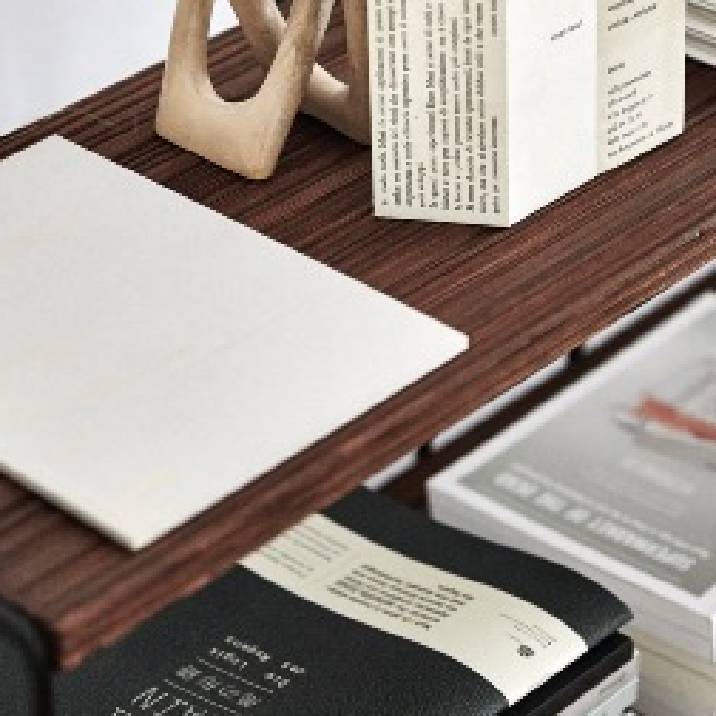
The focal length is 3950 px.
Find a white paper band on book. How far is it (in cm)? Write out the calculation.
Location: (419, 603)
Endpoints: (268, 544), (572, 660)
Size in pixels = √((572 − 268)² + (660 − 544)²) = 325 px
Actual size ≈ 14.4 cm
Depth = focal length × actual size ÷ size in pixels = 3950 × 14.4 ÷ 325 = 175.0 cm
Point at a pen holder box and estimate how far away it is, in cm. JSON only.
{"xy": [527, 55], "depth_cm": 152.3}
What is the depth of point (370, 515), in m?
1.813
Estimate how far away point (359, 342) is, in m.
1.504
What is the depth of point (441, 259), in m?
1.558
